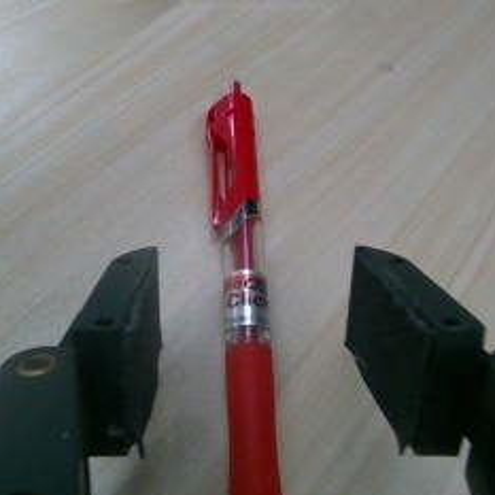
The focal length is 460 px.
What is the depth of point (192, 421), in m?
0.115
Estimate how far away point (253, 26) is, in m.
0.191
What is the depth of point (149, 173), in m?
0.150
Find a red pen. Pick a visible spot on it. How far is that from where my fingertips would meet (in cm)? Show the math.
Where the fingertips would meet: pixel (249, 285), depth ≈ 11.4 cm
Red pen: pixel (255, 489), depth ≈ 10.2 cm
Forward = object depth - fingertip depth = 10.2 - 11.4 = -1.2 cm
Right of the fingertips ≈ 0.1 cm
Down from the fingertips ≈ 4.5 cm
Straight-line distance = √(forward² + right² + down²) = √((-1.2)² + 0.1² + 4.5²) = 4.7 cm
